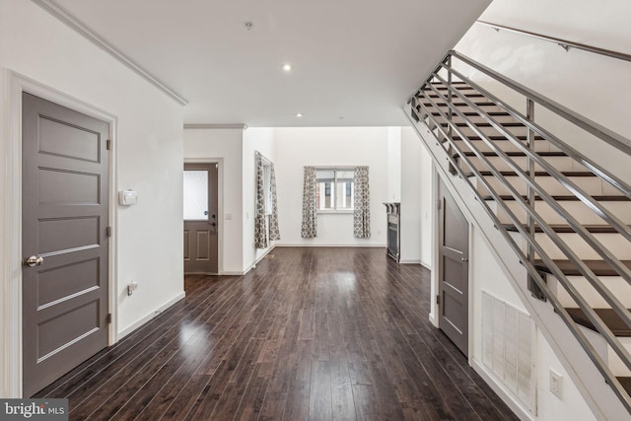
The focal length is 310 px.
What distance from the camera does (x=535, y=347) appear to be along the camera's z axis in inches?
71.0

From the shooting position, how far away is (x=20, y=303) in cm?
194

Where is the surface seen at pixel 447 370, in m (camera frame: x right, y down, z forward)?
(1.05, 1.28, 2.46)

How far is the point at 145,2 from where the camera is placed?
210 cm

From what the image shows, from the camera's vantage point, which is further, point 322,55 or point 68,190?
point 322,55

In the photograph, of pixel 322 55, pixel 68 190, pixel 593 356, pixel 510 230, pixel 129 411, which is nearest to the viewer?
pixel 593 356

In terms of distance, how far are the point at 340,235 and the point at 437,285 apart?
238 inches

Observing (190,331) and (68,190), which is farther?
(190,331)

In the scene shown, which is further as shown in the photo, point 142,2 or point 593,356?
point 142,2

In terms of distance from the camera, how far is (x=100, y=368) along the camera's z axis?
8.11 feet

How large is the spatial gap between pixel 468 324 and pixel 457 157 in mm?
1402

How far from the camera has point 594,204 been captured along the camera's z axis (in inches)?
40.3

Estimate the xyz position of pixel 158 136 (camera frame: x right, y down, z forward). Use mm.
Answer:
(-1858, -874, 3641)

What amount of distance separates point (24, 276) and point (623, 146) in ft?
10.1

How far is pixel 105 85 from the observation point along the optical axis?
275 centimetres

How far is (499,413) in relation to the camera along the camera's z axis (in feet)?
6.43

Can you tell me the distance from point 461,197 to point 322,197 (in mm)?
7296

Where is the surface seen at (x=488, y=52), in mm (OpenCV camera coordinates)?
(2175, -1983, 3873)

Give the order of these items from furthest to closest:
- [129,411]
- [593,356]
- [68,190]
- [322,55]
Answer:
[322,55]
[68,190]
[129,411]
[593,356]

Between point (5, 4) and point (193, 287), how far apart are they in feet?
12.8

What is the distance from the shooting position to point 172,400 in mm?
2072

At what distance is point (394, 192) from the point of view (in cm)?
809

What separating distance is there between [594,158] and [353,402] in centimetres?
241
